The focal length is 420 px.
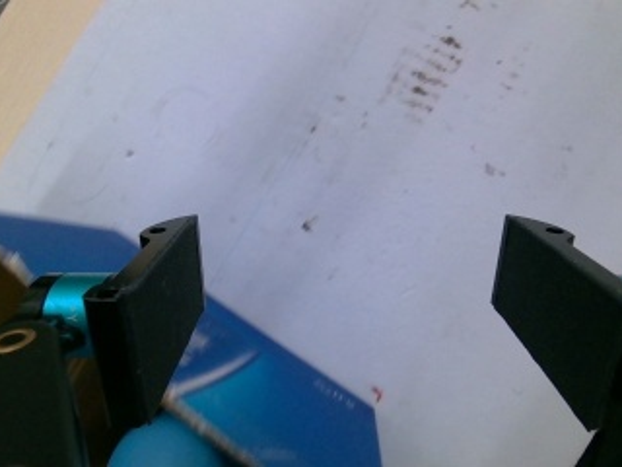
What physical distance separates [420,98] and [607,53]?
142 mm

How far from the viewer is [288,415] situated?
212 millimetres

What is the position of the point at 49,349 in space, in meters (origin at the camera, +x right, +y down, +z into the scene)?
(-0.038, 0.017, 0.062)

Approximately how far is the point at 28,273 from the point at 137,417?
0.13m

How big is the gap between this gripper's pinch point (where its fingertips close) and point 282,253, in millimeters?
212

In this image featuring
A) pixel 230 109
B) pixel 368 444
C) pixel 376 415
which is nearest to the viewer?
pixel 368 444

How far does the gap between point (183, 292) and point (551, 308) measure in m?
0.08

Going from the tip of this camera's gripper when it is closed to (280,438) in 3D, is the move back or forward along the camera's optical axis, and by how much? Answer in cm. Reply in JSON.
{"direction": "forward", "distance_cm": 7.2}

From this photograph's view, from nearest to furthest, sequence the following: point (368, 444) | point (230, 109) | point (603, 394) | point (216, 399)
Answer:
1. point (603, 394)
2. point (216, 399)
3. point (368, 444)
4. point (230, 109)

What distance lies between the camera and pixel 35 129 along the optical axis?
34.5 centimetres

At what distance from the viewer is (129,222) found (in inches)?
13.14

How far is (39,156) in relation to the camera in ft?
1.13

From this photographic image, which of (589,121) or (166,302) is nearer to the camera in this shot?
(166,302)

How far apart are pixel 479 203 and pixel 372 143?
92 millimetres

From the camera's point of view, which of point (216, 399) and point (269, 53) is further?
point (269, 53)

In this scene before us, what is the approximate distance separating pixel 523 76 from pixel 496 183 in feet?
0.28

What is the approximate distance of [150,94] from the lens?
339 mm

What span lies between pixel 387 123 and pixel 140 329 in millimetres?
282

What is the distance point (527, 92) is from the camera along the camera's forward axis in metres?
0.32

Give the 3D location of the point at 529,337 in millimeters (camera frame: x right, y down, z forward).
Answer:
(50, 24, 95)

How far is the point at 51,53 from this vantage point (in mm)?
367

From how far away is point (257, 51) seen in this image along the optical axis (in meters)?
0.33

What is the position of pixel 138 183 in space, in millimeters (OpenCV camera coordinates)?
(-136, -39, 335)

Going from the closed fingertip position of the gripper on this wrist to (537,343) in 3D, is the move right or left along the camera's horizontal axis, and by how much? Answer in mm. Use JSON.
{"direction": "right", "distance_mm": 40}

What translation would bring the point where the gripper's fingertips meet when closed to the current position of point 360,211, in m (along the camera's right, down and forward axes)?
(0.027, -0.024, 0.207)

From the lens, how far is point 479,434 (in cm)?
30.5

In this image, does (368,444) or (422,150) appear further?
(422,150)
